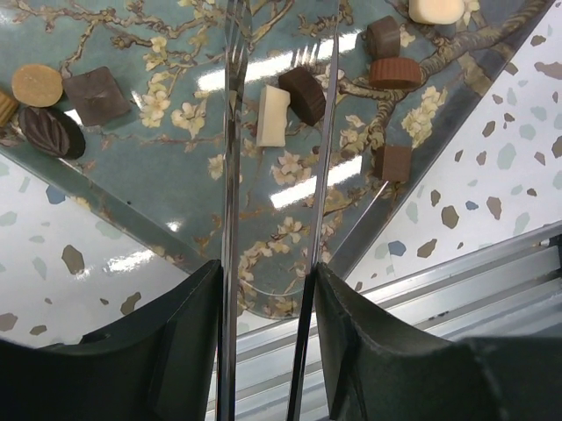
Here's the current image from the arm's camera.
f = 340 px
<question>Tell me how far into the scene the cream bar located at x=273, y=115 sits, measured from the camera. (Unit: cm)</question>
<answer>approx. 20.7 cm</answer>
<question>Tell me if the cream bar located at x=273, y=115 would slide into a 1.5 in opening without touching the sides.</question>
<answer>yes</answer>
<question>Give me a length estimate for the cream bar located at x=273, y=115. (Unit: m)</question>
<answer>approx. 0.035 m</answer>
